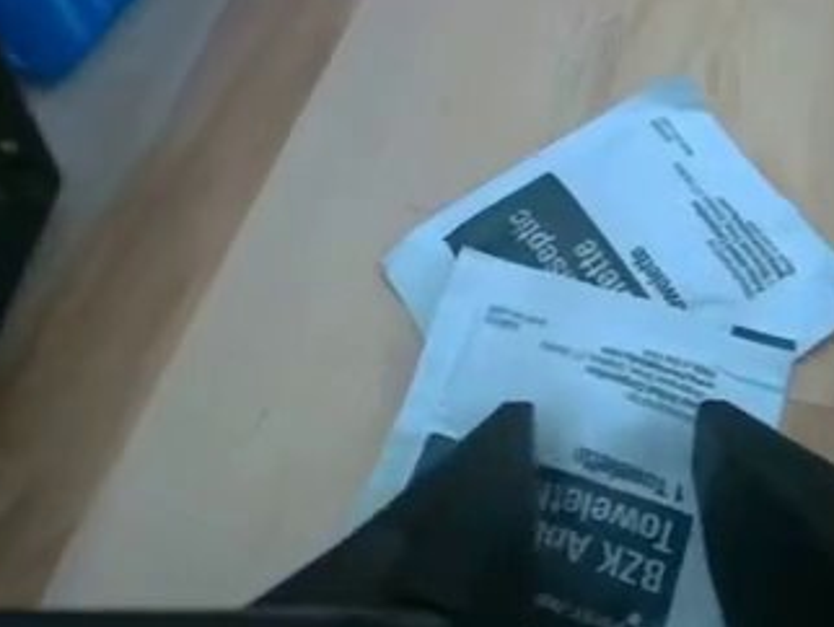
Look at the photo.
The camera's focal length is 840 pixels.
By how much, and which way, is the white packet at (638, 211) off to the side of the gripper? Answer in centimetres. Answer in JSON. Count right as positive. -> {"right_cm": 0.4}
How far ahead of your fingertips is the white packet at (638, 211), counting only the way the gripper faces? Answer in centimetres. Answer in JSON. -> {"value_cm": 3.2}
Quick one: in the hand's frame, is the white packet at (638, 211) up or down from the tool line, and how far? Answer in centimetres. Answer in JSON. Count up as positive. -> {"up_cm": 2.3}
